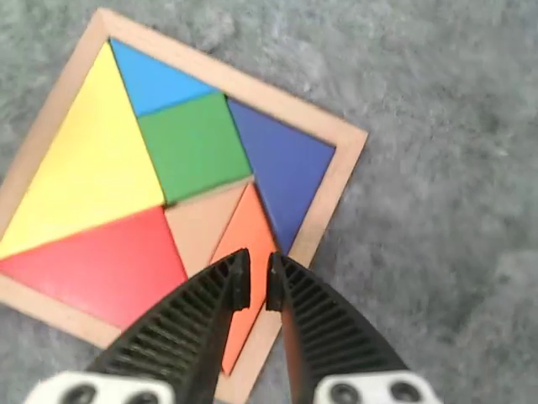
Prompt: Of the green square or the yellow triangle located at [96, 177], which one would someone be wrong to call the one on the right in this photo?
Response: The yellow triangle.

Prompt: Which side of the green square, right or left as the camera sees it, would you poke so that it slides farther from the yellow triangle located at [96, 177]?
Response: Left.

